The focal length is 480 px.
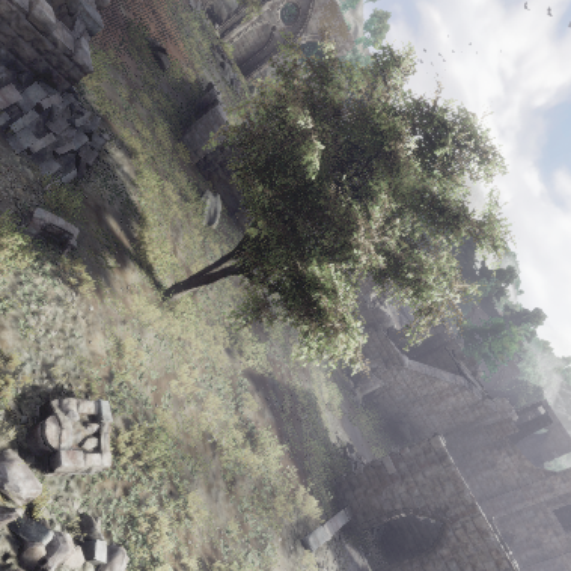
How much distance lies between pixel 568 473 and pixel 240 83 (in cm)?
3764

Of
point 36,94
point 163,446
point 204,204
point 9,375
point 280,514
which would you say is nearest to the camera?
point 9,375

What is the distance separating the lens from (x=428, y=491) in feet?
64.7

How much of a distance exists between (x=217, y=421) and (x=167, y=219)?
8165 mm

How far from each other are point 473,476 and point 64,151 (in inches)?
1450

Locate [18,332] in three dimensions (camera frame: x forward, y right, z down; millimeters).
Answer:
(9015, -5390, 938)

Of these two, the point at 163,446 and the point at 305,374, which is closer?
the point at 163,446

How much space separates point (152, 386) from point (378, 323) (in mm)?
27199

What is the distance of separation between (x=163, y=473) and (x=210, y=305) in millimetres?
8016

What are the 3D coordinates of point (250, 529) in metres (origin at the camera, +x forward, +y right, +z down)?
(13.24, -1.02, 6.94)

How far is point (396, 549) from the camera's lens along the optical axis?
24.4 m

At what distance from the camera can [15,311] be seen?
923 centimetres

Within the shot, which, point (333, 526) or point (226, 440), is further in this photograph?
point (333, 526)

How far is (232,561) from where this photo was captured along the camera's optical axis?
11992 mm

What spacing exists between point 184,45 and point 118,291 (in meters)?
23.5

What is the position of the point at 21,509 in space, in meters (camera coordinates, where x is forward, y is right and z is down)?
(6.79, -4.11, 3.50)

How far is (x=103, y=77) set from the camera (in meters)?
18.3

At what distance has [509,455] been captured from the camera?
123 ft

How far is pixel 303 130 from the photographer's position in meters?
11.0

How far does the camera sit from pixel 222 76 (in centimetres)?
3663

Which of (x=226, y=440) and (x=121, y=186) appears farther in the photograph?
(x=121, y=186)

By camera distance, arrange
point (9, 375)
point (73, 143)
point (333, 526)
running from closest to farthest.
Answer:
point (9, 375), point (73, 143), point (333, 526)

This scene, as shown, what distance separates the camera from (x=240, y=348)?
19002mm
